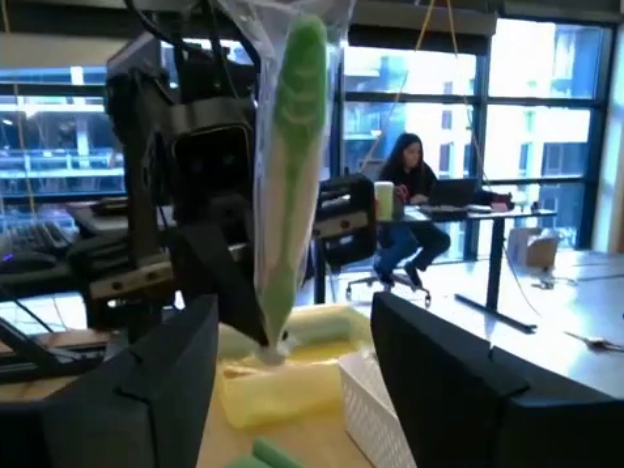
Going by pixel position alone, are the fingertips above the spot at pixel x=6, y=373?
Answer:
Yes.
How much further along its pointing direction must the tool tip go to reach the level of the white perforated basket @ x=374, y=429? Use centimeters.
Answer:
22.2 centimeters.
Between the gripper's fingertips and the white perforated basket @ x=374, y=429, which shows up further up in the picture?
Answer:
The gripper's fingertips.
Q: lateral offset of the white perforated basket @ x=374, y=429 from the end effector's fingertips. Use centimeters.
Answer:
Right: 9.8 centimeters.
